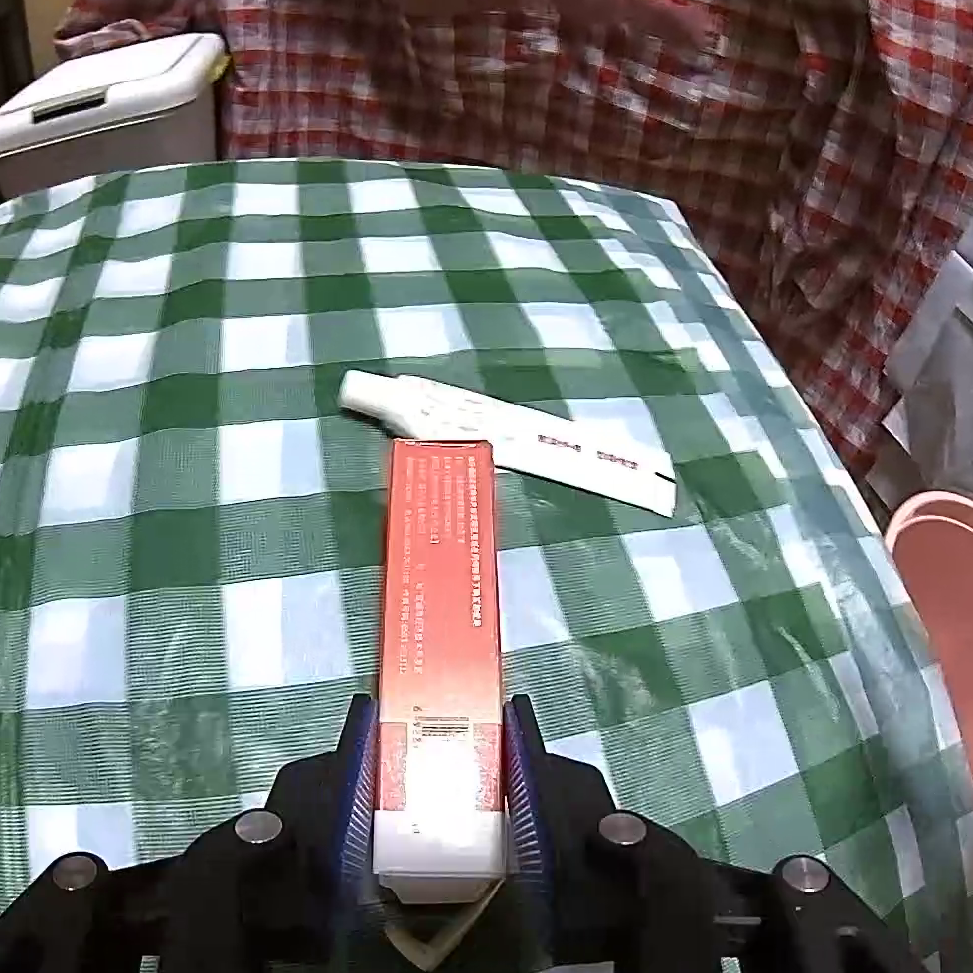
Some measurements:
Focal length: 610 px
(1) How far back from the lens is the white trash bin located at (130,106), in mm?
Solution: 310 mm.
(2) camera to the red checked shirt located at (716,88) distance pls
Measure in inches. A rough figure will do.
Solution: 15 in.
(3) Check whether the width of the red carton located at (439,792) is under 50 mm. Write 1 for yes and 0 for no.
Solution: 1
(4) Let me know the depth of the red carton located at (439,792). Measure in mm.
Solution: 112 mm.
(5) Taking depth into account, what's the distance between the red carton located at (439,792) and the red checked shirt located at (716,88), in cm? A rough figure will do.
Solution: 57 cm.
